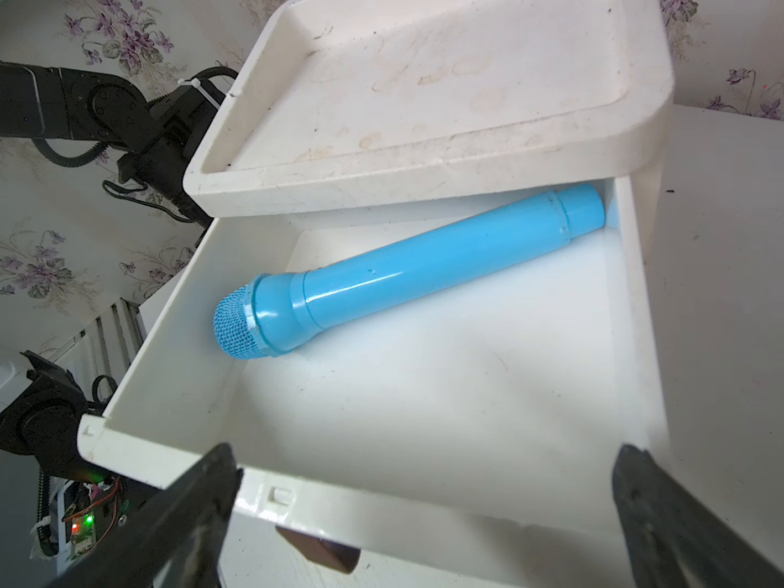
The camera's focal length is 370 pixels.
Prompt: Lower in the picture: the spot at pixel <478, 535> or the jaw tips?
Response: The spot at pixel <478, 535> is lower in the picture.

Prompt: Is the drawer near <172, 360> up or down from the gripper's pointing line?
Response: It's down.

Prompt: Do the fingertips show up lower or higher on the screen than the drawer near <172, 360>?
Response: In the picture, the fingertips appear lower than the drawer near <172, 360>.

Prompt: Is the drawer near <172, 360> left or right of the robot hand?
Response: Pretty sure it's left.

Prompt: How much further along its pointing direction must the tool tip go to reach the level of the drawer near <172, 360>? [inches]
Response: That'd be 3.9 in.

